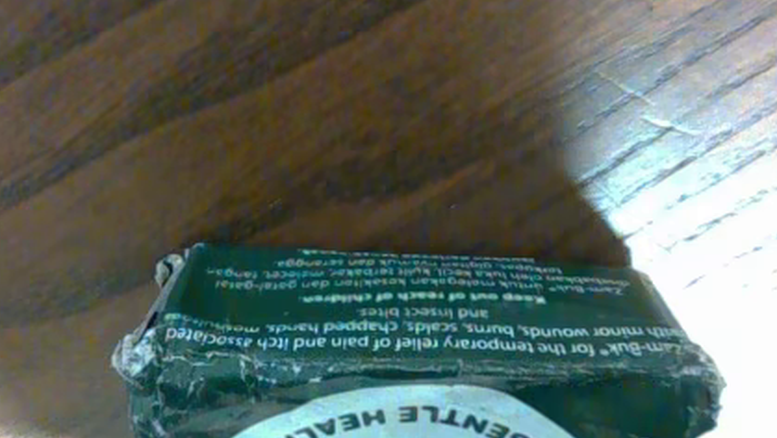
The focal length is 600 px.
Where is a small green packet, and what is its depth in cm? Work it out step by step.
Location: (420, 416)
Edge pixels: (133, 410), (713, 425)
Size in the image = √((713 - 133)² + (425 - 410)²) = 580 px
Actual size ≈ 6.1 cm
Depth = focal length · actual size / size in the image = 600 · 6.1 / 580 = 6.3 cm
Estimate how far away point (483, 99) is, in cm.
7.4
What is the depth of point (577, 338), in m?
0.066
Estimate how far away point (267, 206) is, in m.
0.079
